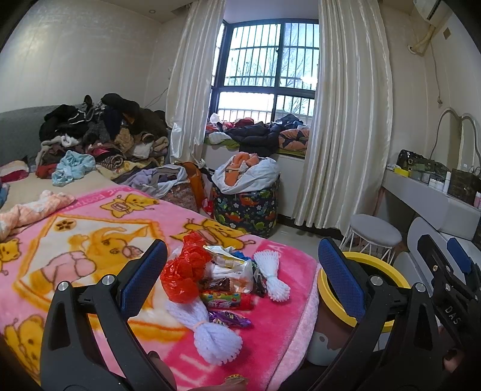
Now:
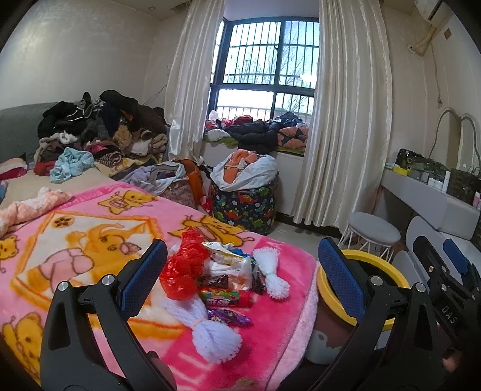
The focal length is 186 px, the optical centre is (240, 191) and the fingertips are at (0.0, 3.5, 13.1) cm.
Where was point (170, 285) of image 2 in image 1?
[172, 288]
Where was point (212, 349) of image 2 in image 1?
[214, 351]
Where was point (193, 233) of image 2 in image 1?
[195, 237]
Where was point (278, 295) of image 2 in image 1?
[279, 297]
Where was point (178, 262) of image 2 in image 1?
[180, 265]
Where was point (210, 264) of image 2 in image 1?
[212, 267]
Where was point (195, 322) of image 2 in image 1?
[197, 324]
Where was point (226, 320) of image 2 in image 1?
[228, 323]
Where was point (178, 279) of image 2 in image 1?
[180, 282]
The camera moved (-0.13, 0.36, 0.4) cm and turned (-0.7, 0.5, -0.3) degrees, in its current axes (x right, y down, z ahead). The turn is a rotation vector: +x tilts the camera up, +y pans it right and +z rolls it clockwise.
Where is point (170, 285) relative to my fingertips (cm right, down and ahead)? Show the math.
Match in image 1: (172, 288)
Lens distortion: too large to triangulate
Depth ≈ 21.9 cm
Right of the camera ≈ -9.6 cm
Down from the camera ≈ 13.0 cm
Offset = (right, down, depth) - fingertips = (-9.6, 13.0, 21.9) - (0.0, 3.5, 13.1) = (-9.6, 9.5, 8.8) cm
If I closed now, would that point be between the fingertips? no
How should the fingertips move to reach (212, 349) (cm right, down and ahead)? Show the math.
Match in image 1: (214, 351)
Lens distortion: too large to triangulate
Depth ≈ 15.4 cm
Right of the camera ≈ -3.2 cm
Down from the camera ≈ 18.3 cm
Offset = (right, down, depth) - fingertips = (-3.2, 18.3, 15.4) - (0.0, 3.5, 13.1) = (-3.2, 14.8, 2.3) cm
If I closed now, would that point be between the fingertips? no
